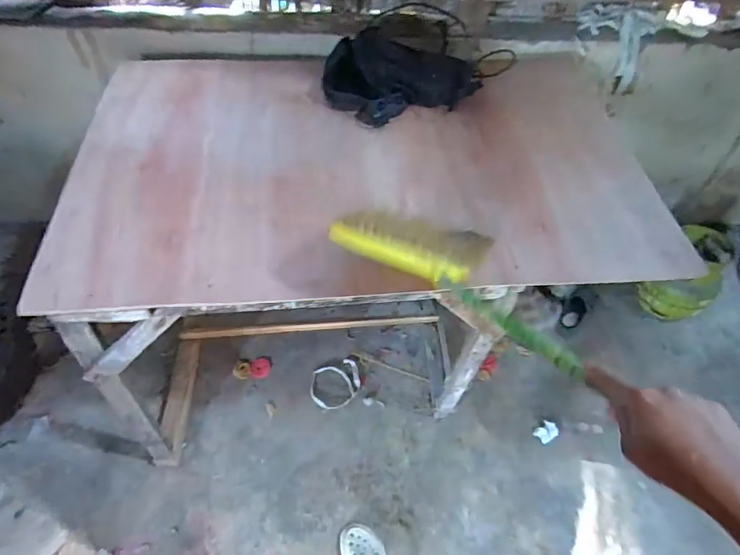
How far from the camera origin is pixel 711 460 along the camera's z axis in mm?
364

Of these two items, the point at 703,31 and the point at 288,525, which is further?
the point at 703,31

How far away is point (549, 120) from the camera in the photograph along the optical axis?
4.005 ft

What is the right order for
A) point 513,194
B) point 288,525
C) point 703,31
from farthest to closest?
point 703,31 → point 288,525 → point 513,194

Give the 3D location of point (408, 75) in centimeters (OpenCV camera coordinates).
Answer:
(9.7, -50.8, 122.3)

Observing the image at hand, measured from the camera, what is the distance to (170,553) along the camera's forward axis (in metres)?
1.284

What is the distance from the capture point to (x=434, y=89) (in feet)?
4.006

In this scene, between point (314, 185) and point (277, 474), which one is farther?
point (277, 474)

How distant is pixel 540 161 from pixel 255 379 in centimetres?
109.2

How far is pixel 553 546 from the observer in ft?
4.355

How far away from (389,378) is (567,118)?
94.3cm

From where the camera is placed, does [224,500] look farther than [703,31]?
No

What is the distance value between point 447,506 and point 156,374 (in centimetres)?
103.4

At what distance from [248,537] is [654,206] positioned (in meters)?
1.290

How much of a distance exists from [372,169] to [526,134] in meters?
0.405

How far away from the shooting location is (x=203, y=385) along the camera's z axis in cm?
155.4

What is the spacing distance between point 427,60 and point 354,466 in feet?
3.766

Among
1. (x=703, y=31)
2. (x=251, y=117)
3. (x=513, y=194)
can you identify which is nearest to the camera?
(x=513, y=194)

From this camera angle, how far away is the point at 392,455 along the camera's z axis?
4.795 feet

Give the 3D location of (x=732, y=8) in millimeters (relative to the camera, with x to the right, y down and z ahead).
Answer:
(1175, -873, 1582)

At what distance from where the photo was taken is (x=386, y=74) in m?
1.226

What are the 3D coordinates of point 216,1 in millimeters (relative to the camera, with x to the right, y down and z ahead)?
(-446, -805, 1415)

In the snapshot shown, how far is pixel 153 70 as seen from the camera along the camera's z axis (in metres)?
1.242
